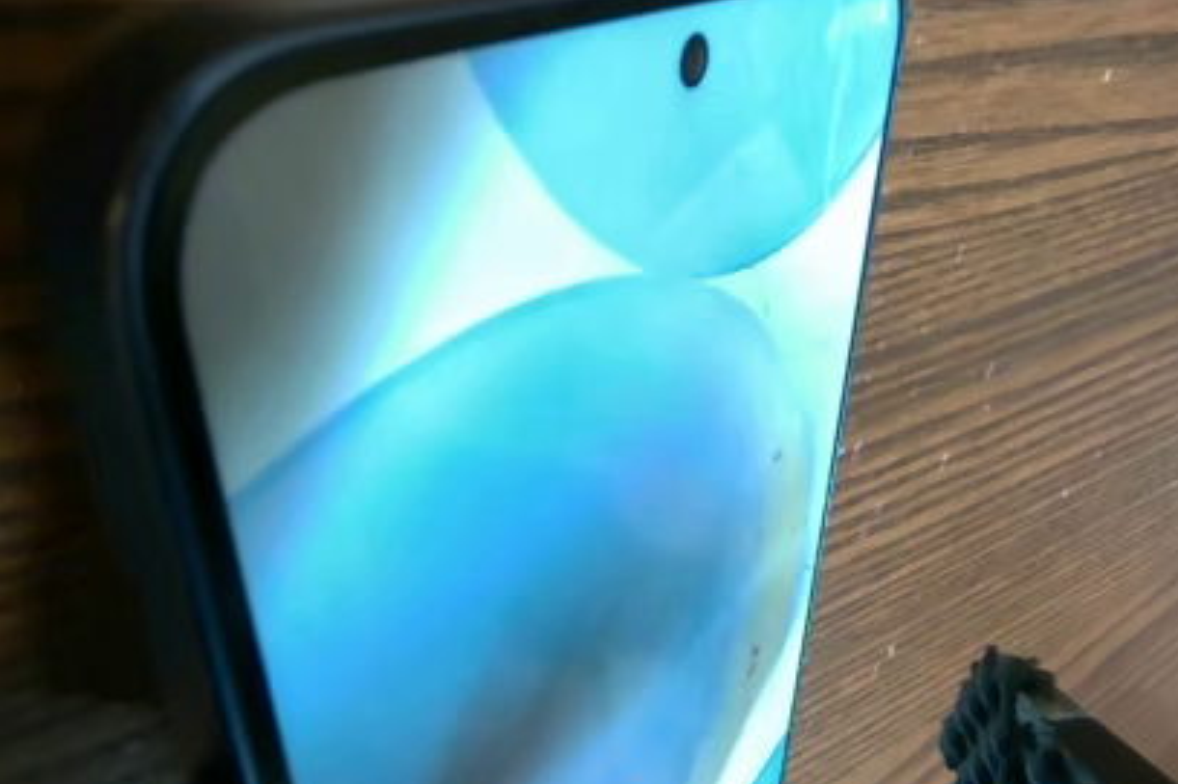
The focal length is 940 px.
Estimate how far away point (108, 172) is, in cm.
5.5
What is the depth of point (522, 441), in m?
0.072
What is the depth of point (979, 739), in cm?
9.7
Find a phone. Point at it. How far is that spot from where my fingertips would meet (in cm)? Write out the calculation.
Where the fingertips would meet: pixel (635, 710), depth ~ 9.5 cm
Phone: pixel (458, 229), depth ~ 6.1 cm
Ahead = object depth - fingertip depth = 6.1 - 9.5 = -3.4 cm
Right of the fingertips ~ -1.1 cm
Down from the fingertips ~ -4.3 cm
Straight-line distance = sqrt(ahead**2 + right**2 + down**2) = sqrt((-3.4)**2 + (-1.1)**2 + (-4.3)**2) = 5.6 cm
